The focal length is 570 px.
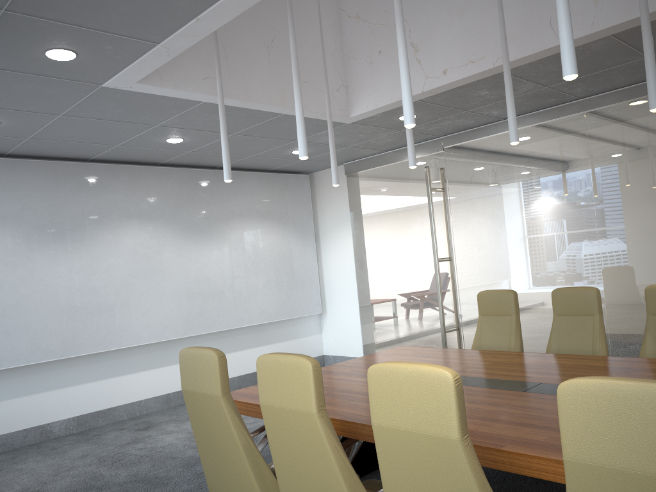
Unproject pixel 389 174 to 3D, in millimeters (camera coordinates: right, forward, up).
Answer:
(967, 8980, 1129)

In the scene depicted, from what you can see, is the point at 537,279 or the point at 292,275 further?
the point at 292,275

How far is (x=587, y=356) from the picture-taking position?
455 centimetres

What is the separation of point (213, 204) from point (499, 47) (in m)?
4.97

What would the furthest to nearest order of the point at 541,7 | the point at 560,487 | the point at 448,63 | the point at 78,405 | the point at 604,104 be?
the point at 78,405 → the point at 604,104 → the point at 448,63 → the point at 541,7 → the point at 560,487

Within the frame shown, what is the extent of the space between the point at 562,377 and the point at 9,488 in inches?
199

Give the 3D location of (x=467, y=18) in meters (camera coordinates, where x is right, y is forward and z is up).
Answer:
(1.33, 5.42, 2.17)

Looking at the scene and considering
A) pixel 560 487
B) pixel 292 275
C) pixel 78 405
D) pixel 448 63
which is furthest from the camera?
pixel 292 275

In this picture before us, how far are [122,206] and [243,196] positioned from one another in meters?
2.03

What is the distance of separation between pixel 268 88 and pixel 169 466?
12.7ft

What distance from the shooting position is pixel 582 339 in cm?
510

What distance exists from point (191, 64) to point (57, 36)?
1511 millimetres

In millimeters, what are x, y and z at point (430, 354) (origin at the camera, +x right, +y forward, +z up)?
(957, 5320, -1017)

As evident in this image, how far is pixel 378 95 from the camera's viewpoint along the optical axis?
6245mm

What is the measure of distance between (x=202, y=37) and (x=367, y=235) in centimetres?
575

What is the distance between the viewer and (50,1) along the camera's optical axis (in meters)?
3.31

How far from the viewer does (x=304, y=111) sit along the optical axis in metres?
6.14

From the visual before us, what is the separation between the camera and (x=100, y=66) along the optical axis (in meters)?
4.36

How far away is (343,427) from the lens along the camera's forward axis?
3.38m

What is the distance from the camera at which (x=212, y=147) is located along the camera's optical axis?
24.5 feet

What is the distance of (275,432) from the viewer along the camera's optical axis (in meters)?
2.91

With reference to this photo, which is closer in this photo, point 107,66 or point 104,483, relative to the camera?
point 107,66

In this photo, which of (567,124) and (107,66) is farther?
(567,124)
